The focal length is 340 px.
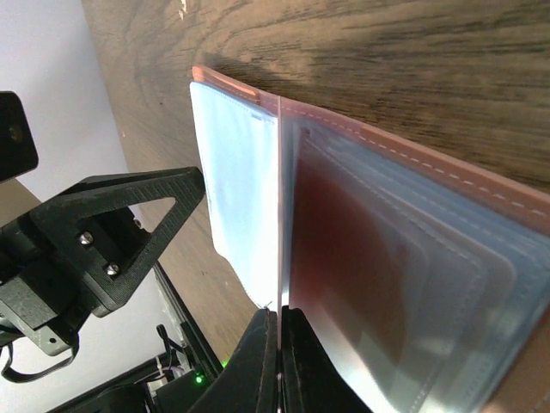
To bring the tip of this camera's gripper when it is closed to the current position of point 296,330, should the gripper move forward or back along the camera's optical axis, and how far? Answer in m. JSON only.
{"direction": "back", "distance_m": 0.019}

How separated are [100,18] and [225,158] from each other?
30.8 centimetres

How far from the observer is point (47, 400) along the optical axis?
2.140 feet

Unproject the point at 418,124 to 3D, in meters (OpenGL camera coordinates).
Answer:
(0.031, 0.018, -0.071)

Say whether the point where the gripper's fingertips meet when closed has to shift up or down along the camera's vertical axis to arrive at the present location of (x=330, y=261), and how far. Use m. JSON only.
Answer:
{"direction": "up", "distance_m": 0.018}

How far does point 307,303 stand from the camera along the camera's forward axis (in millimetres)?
123

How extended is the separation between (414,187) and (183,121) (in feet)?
0.56

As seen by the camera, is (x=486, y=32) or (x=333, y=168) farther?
(x=333, y=168)

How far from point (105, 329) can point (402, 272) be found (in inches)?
28.64

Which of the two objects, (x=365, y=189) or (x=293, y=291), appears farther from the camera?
(x=293, y=291)

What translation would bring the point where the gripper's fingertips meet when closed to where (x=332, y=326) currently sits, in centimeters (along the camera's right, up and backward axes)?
(1.8, -0.6, -1.8)

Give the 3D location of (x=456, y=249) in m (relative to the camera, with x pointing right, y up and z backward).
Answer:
(0.036, -0.008, -0.065)

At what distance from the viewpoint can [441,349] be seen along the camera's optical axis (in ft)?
0.24

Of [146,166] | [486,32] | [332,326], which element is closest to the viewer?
[486,32]

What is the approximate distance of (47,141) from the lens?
0.49m

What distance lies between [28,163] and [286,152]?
16.4cm

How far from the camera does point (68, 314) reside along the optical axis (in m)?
0.17

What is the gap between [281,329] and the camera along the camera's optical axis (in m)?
0.08

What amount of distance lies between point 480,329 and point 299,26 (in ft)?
0.28

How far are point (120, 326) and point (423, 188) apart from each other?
74.3 cm

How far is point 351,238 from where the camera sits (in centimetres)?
9.2

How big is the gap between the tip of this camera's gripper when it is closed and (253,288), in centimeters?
7.3

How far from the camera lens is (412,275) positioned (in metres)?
0.08

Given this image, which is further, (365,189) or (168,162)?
(168,162)

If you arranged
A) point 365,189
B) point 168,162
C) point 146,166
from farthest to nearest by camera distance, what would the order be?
point 146,166 → point 168,162 → point 365,189

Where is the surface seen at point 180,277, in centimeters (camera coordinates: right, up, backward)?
(-11.0, -8.5, -40.0)

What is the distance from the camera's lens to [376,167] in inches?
3.01
